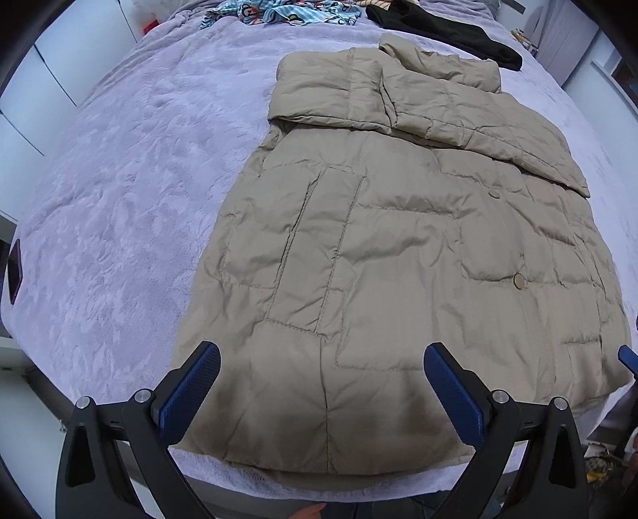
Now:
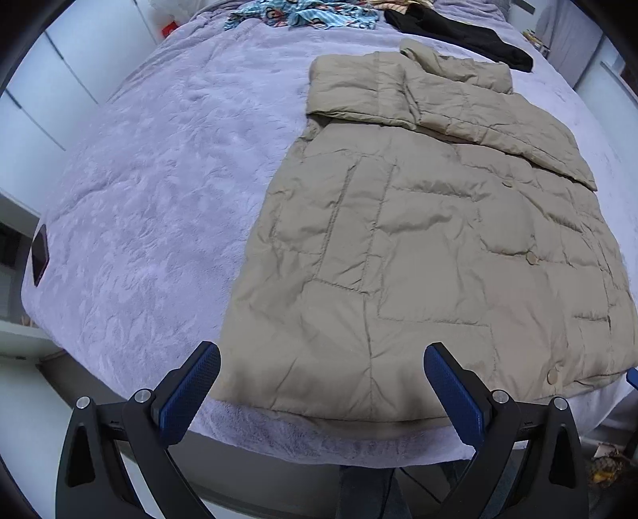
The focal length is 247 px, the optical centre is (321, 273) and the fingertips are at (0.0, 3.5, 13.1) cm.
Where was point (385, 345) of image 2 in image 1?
[343, 398]
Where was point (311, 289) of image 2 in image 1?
[261, 331]
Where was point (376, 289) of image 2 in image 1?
[335, 331]
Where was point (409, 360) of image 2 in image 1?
[369, 415]
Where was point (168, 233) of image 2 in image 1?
[124, 258]
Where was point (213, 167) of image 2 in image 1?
[169, 183]
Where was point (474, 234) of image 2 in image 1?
[454, 259]
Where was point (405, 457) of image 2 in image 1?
[373, 497]
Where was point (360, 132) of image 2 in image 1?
[326, 138]
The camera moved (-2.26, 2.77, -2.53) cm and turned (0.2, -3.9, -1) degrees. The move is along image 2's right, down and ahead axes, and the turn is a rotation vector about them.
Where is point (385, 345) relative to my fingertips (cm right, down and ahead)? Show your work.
Match in image 1: (343, 398)
Lens distortion: too large to triangulate
Depth by eye ≈ 16.2 cm
Right of the camera ≈ 4.4 cm
Down from the camera ≈ 5.0 cm
From the fingertips = (right, down, depth) − fingertips = (4.4, 5.0, 16.2) − (0.0, 3.5, 13.1) = (4.4, 1.5, 3.1) cm
Would closing now pinch that exact spot? no
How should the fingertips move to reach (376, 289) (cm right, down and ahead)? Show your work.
Match in image 1: (335, 331)
Lens distortion: small
With the camera's turn undone = (335, 331) rotated by (-0.2, 3.9, 1) degrees = (351, 333)
Disparity in y = 333 − 289 = 44 px
Pixels from centre = 333 − 273 = 60 px
Depth = (focal length × move down − pixels from centre × move ahead) / disparity = (247 × 2.77 − 60 × (-2.53)) / 44 = (684.19 − (-151.8)) / 44 = 835.99 / 44 = 19.0 cm
Right of the camera = (x − centre x) × depth / focal length = (376 − 321) × 19.0 / 247 = 4.2 cm
Down from the camera = (y − centre y) × depth / focal length = (289 − 273) × 19.0 / 247 = 1.2 cm
From the fingertips = (right, down, depth) − fingertips = (4.2, 1.2, 19.0) − (0.0, 3.5, 13.1) = (4.2, -2.3, 5.9) cm
Would closing now pinch that exact spot? no
